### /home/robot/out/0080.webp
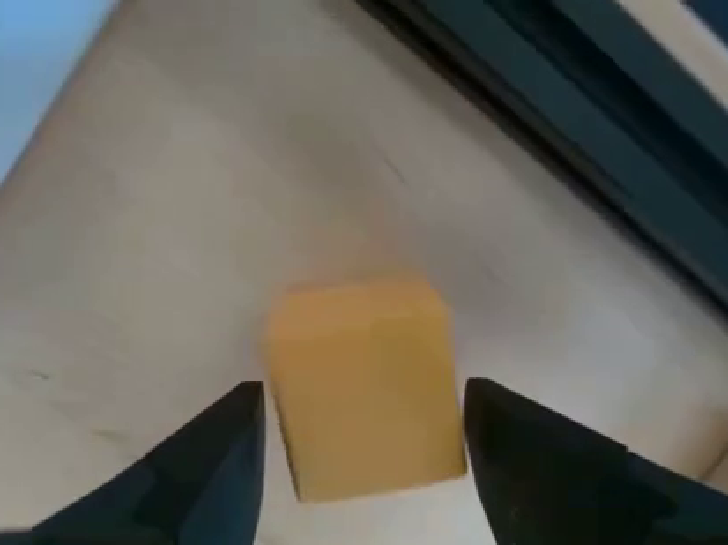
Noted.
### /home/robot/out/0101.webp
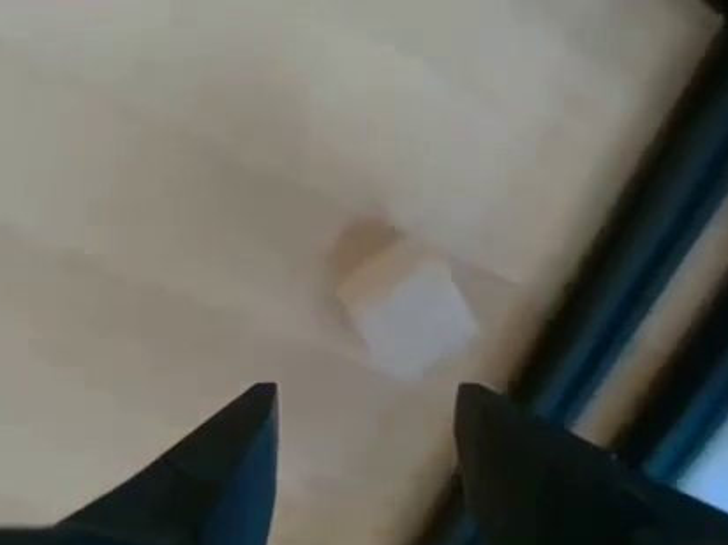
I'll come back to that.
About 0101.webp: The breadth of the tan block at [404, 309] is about three centimetres.
